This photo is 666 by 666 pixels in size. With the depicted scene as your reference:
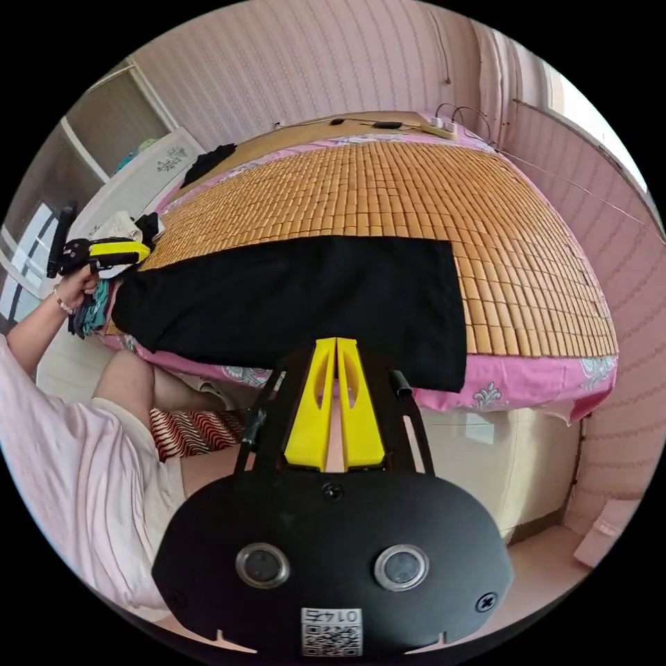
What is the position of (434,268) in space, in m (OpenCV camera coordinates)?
(0.167, -0.122, 0.292)

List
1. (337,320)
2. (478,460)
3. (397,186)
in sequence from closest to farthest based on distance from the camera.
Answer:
(337,320) → (397,186) → (478,460)

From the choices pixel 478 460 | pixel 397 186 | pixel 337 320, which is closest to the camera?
pixel 337 320

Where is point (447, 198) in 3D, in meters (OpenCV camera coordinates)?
(0.279, -0.353, 0.360)

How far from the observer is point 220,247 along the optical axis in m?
0.460

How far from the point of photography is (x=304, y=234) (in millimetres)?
396

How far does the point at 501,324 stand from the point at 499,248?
0.603 feet

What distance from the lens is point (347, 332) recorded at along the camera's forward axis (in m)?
0.287

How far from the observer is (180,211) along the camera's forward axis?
30.04 inches

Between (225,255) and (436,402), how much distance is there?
0.541m

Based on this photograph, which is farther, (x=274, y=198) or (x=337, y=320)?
(x=274, y=198)

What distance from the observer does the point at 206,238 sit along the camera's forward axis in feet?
1.690

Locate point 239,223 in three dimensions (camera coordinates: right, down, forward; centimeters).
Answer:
(-29.2, -36.0, 49.3)

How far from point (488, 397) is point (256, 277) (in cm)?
46.7

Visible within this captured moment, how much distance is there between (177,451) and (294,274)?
1.561ft

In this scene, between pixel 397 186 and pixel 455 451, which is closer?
pixel 397 186

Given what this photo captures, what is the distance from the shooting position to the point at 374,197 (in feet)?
1.318

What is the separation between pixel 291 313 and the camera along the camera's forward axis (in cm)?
31.9

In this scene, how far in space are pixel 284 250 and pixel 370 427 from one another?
0.392 metres

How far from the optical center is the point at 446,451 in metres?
0.683

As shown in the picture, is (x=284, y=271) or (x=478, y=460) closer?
(x=284, y=271)

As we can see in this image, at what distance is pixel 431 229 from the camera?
1.082ft

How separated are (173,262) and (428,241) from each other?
78.2cm
